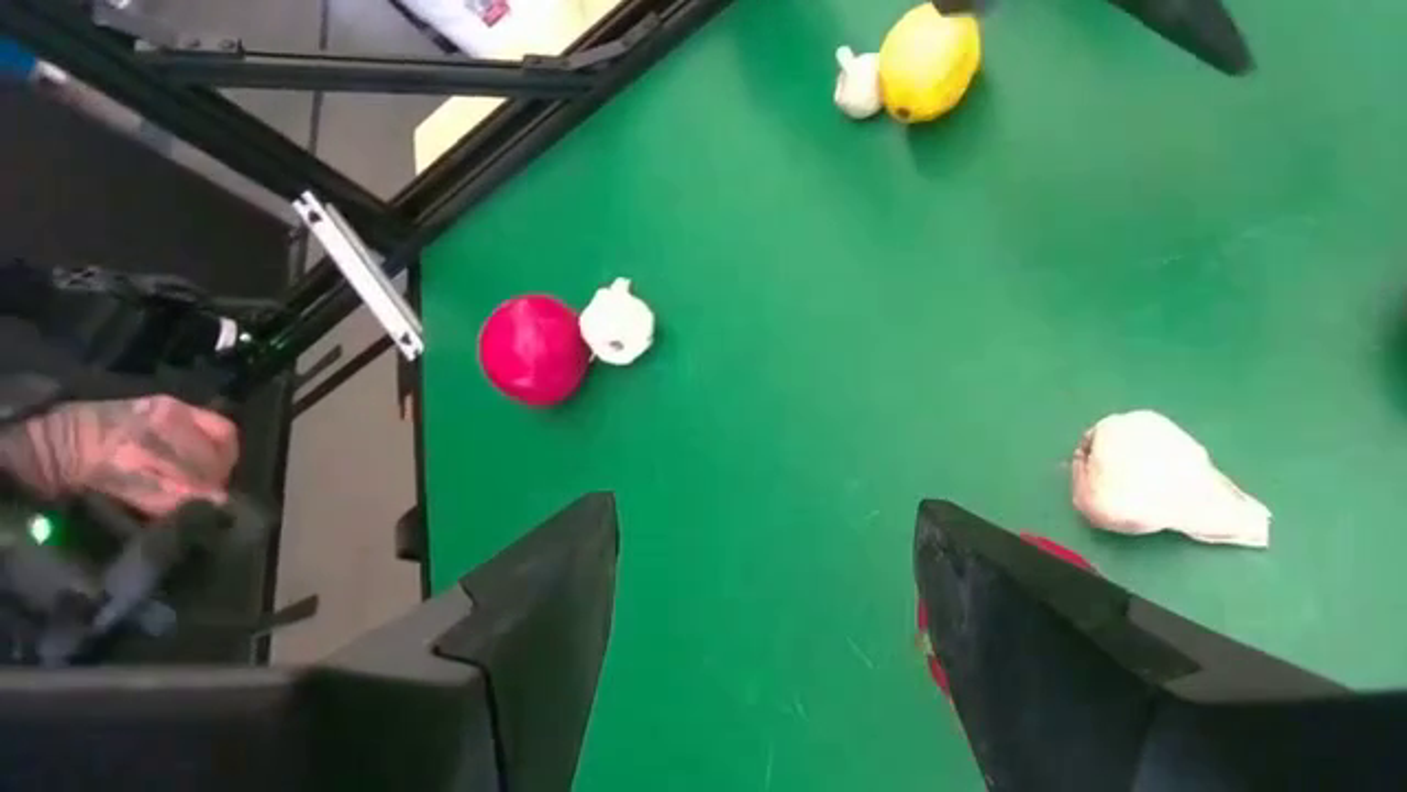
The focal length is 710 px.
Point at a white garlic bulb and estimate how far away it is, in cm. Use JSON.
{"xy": [618, 317], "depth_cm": 42.0}
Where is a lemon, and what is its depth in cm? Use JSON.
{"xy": [931, 53], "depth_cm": 36.0}
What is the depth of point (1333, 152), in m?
0.280
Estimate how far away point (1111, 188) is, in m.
0.323
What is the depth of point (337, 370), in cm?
238.6
